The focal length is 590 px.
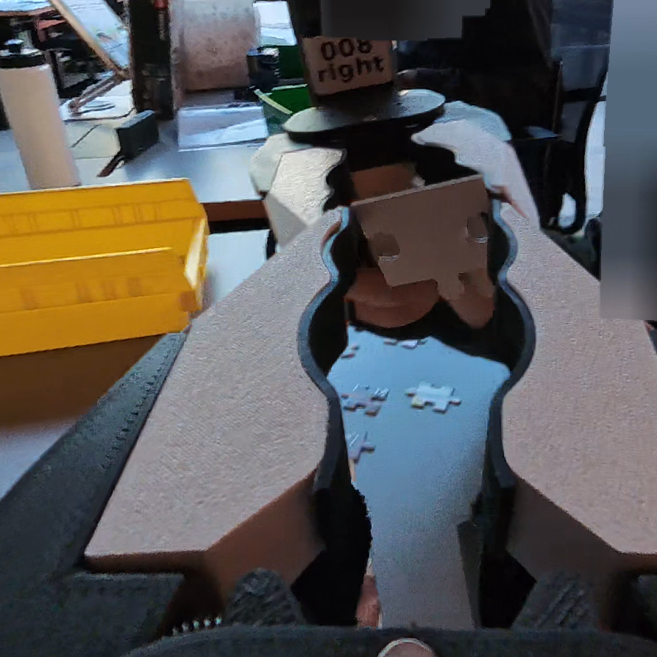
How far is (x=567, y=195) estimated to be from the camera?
1643mm

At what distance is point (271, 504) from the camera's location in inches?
2.87

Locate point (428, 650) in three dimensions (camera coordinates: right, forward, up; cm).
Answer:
(1.0, 5.5, -2.8)

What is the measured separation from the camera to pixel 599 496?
0.219ft

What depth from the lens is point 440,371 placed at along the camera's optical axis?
562 mm

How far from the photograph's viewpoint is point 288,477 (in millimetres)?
75

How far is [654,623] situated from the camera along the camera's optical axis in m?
0.056

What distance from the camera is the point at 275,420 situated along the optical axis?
83 mm

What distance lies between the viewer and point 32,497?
79 millimetres

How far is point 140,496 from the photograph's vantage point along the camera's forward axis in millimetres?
77

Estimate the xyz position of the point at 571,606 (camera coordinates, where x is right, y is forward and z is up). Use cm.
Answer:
(2.4, 5.8, -2.7)

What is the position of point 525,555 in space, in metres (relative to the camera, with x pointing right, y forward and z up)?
(0.025, 0.073, -0.028)
